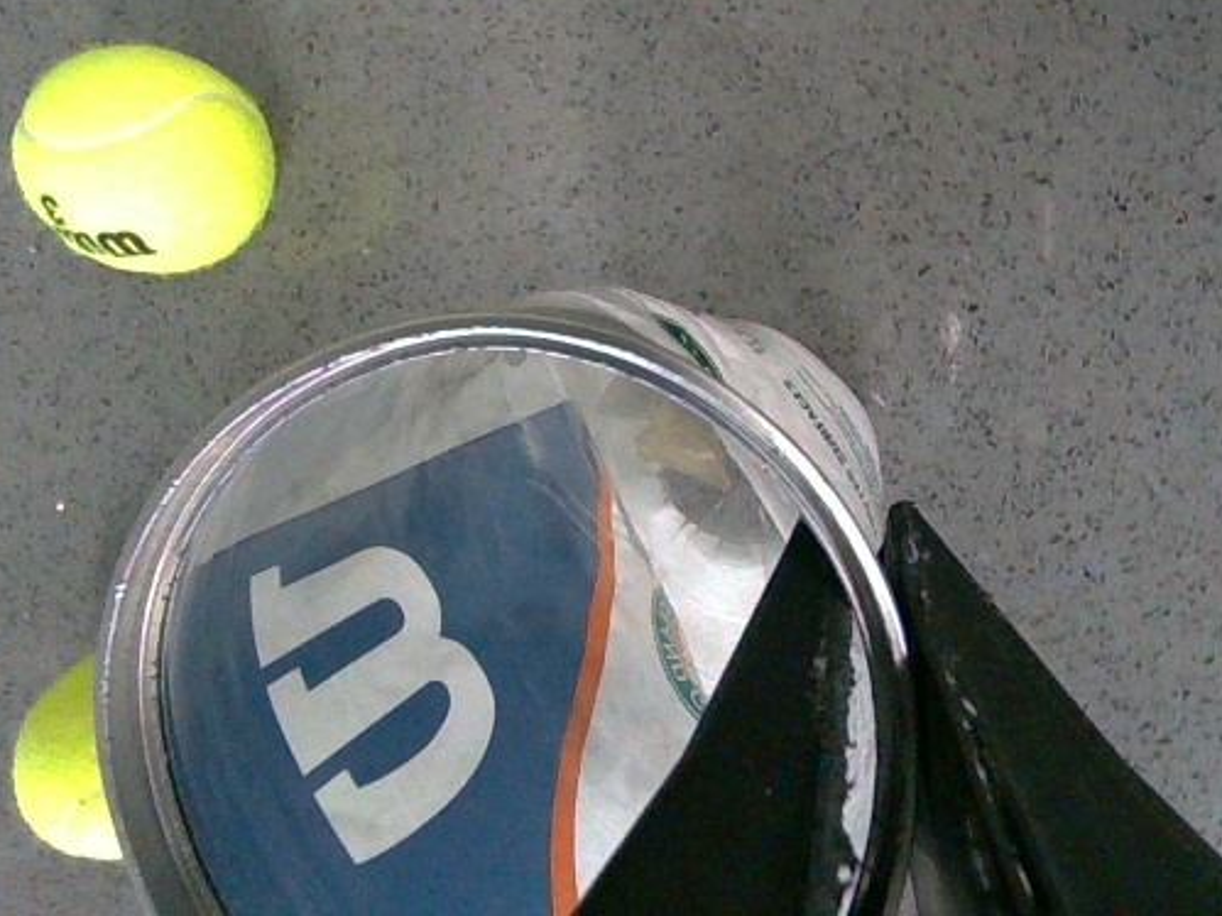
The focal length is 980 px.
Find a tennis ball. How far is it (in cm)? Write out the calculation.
Location: (143, 162)
Edge pixels: (143, 47), (143, 270)
Apparent size = 270 - 47 = 223 px
Physical size ~ 6.4 cm
Depth = focal length * physical size / apparent size = 980 * 6.4 / 223 = 28.1 cm
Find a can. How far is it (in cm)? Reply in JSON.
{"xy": [432, 603], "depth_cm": 11.7}
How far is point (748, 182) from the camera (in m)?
0.286
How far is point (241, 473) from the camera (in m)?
0.093
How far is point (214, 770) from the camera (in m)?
0.097
